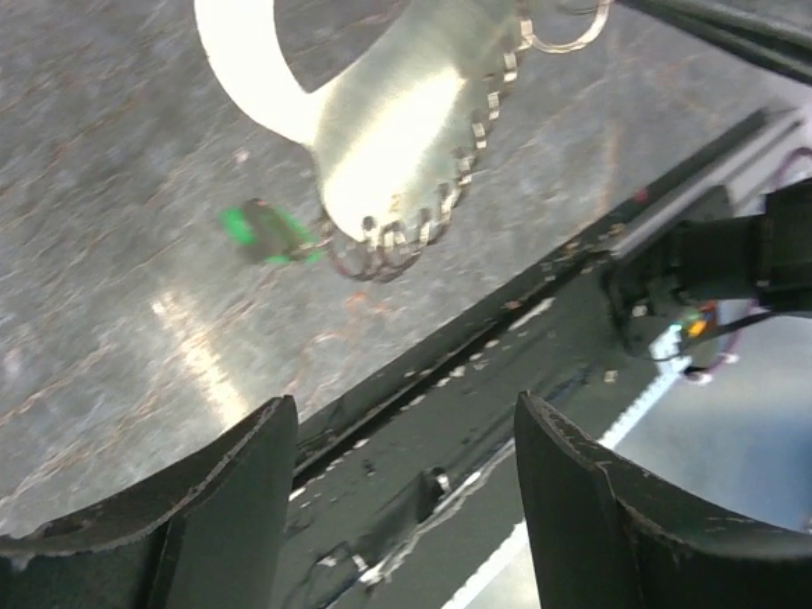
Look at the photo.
- Dragging the green-tagged key seen at (262,233) to the right in the image: away from the centre or toward the centre?
- toward the centre
- If this photo were mirrored side-to-side, on which side of centre would the green-tagged key seen at (262,233) be: left or right?
- right
